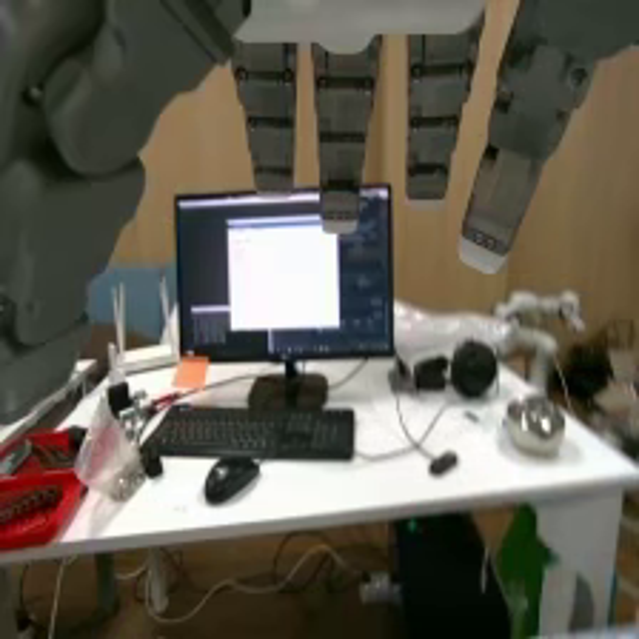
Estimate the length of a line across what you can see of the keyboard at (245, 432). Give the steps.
Real size ≈ 42.7 cm
Edge pixels: (158, 429), (352, 436)
Size in pixels = √((352 − 158)² + (436 − 429)²) = 194 px
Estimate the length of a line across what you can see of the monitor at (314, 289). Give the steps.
Real size ≈ 53.3 cm
Edge pixels: (178, 295), (392, 286)
Size in pixels = √((392 − 178)² + (295 − 286)²) = 214 px
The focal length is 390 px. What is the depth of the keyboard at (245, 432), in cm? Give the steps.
Depth = focal length × real size ÷ size in pixels = 390 × 42.7 ÷ 194 = 85.8 cm
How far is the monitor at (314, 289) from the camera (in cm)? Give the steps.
Depth = focal length × real size ÷ size in pixels = 390 × 53.3 ÷ 214 = 97.1 cm
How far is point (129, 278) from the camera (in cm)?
241.5
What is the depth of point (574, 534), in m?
0.728
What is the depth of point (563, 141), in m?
2.684
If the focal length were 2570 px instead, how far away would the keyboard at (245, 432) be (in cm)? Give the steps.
Depth = focal length × real size ÷ size in pixels = 2570 × 42.7 ÷ 194 = 565.7 cm
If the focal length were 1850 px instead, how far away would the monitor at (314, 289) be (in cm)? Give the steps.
Depth = focal length × real size ÷ size in pixels = 1850 × 53.3 ÷ 214 = 460.8 cm
